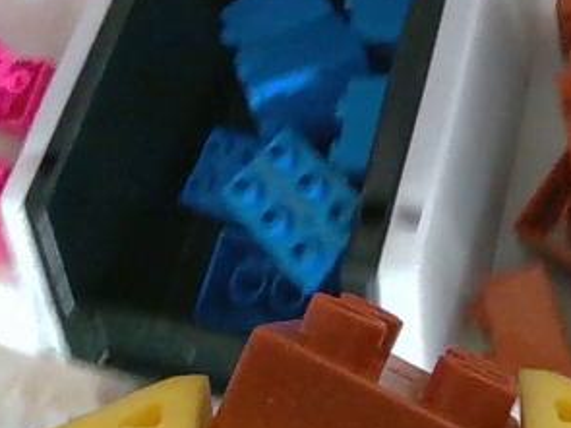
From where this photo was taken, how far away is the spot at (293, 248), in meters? 0.238 meters
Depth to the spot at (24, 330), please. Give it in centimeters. 28.4 centimeters
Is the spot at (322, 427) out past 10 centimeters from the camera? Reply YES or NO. NO
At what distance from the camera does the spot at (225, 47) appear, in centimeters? 31.1 centimeters
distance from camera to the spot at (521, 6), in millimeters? 247 millimeters
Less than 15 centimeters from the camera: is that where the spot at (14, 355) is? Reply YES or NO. NO
